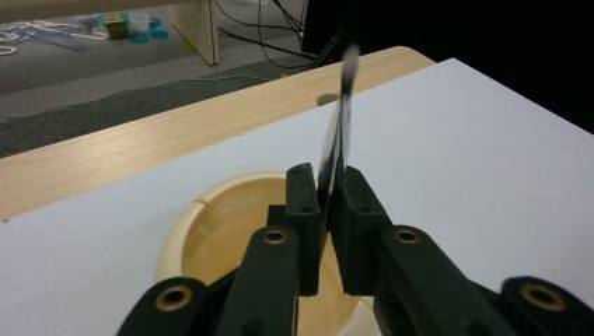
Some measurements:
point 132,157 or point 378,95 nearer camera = Point 132,157
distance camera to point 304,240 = 0.079 meters
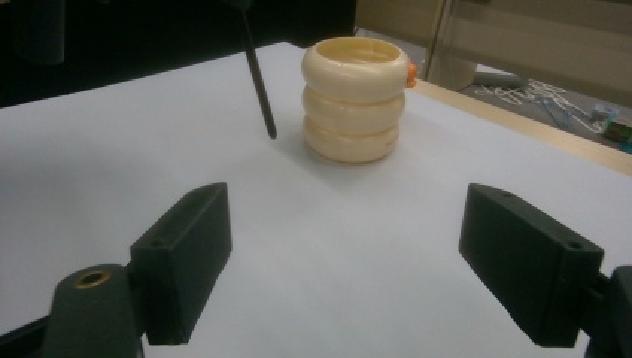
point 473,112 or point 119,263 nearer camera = Point 119,263
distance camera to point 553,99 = 1.931 meters
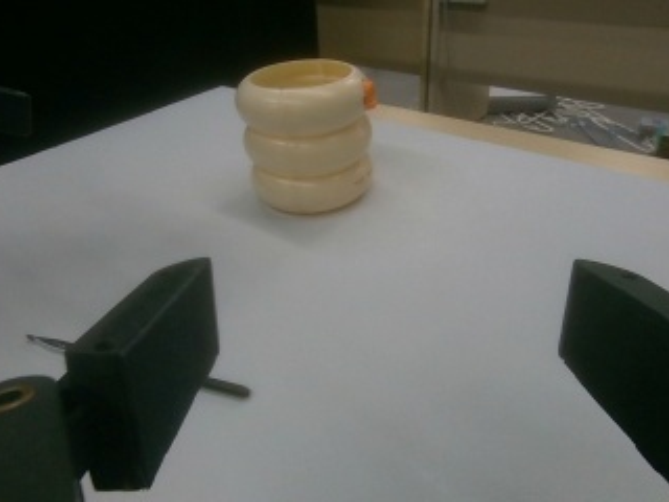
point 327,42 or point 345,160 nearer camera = Point 345,160
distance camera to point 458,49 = 1.491 meters
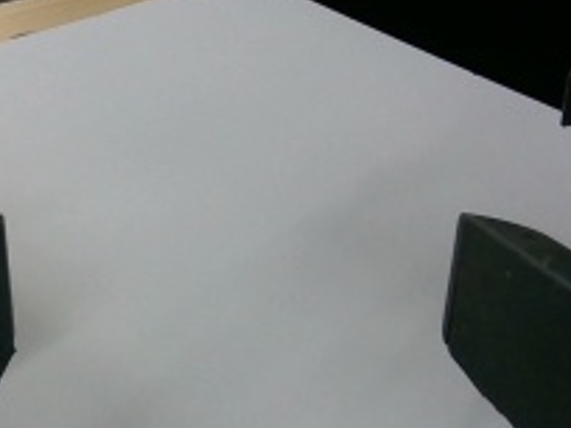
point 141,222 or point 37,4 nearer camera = Point 141,222
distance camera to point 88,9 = 0.531 meters
